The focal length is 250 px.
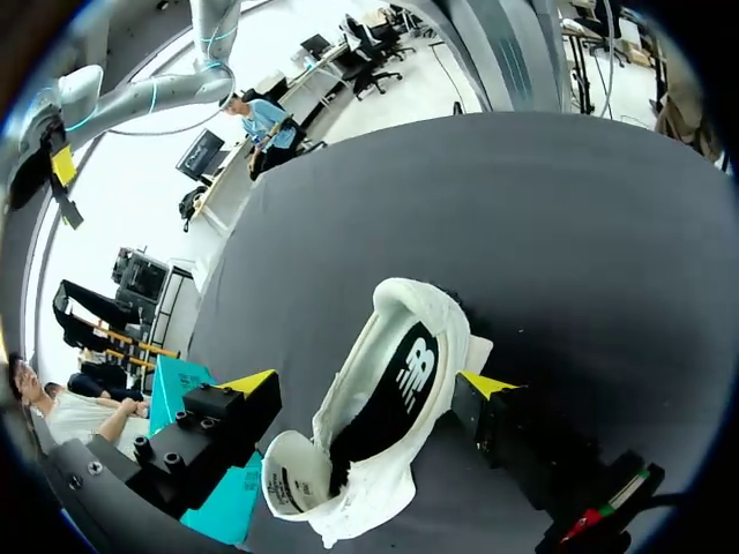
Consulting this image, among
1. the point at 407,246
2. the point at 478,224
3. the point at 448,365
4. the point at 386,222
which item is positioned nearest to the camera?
the point at 448,365

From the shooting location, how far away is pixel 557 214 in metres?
0.20

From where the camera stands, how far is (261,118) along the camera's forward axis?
159.4cm

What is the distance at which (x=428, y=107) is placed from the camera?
1702mm

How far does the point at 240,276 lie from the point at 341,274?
1.139ft

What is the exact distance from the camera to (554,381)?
15.2 cm

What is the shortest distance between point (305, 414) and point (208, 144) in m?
3.10

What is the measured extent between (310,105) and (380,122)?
6.268ft

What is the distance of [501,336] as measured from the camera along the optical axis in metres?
0.20

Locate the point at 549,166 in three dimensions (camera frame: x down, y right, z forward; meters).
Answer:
(-0.145, 0.227, 0.216)

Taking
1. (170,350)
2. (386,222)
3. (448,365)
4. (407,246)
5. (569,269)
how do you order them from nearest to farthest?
(448,365)
(569,269)
(407,246)
(386,222)
(170,350)

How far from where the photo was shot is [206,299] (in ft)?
2.18

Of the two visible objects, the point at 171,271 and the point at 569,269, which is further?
the point at 171,271

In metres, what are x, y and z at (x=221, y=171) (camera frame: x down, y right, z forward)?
(-1.125, -1.484, 1.960)

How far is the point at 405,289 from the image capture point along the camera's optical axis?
145mm

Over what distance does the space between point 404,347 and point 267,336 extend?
0.28 metres

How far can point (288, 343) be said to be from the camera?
354 mm

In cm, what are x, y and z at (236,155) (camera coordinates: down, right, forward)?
(-131.4, -135.8, 200.3)

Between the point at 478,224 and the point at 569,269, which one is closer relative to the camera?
the point at 569,269

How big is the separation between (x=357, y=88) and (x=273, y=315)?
3455 mm

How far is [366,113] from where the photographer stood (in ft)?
7.48

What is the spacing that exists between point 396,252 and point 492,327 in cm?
15.0

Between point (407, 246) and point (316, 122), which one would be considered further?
point (316, 122)
